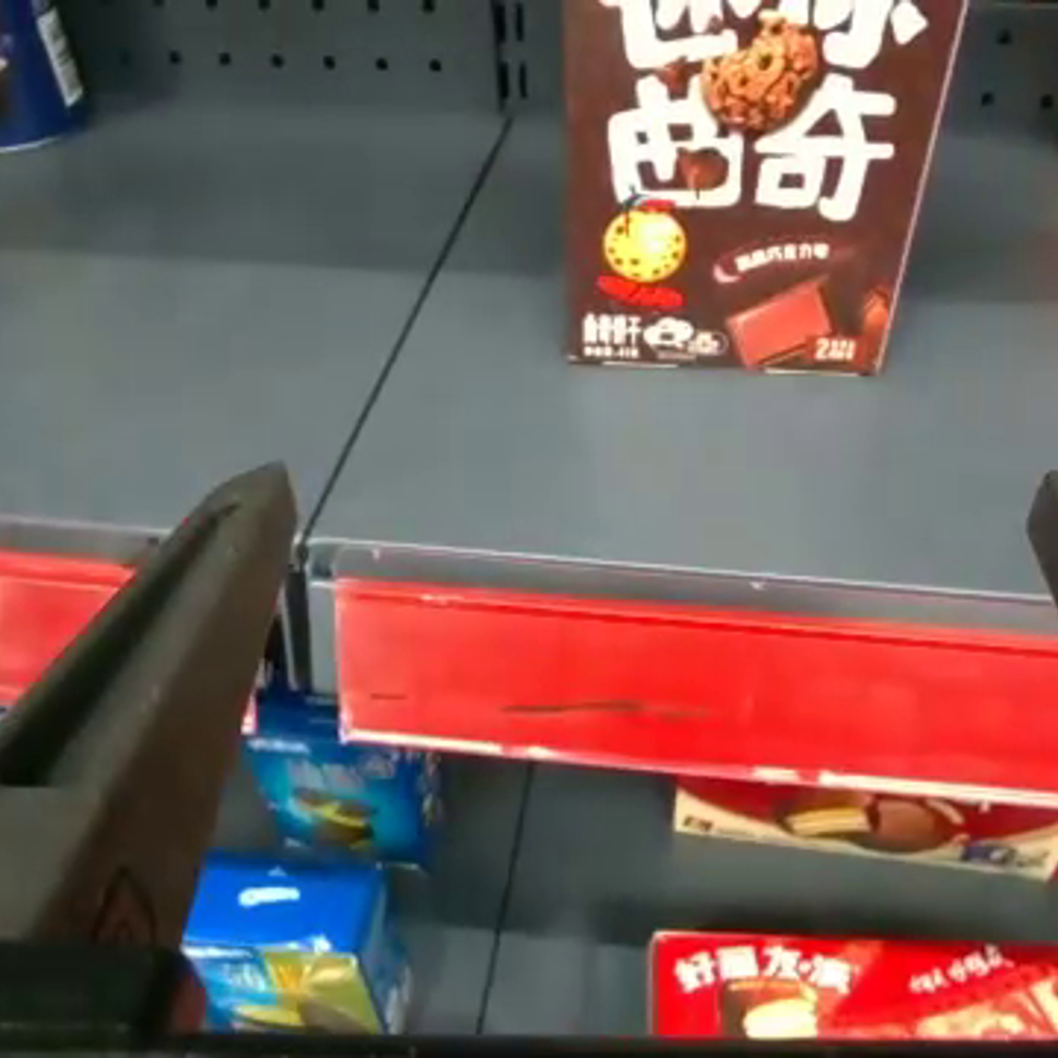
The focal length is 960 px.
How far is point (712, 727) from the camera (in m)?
0.227
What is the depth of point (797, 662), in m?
0.219
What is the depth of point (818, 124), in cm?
23.8
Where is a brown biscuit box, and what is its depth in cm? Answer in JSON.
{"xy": [753, 104], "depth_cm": 23.5}
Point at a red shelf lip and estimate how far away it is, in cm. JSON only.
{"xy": [674, 689], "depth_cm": 22.4}
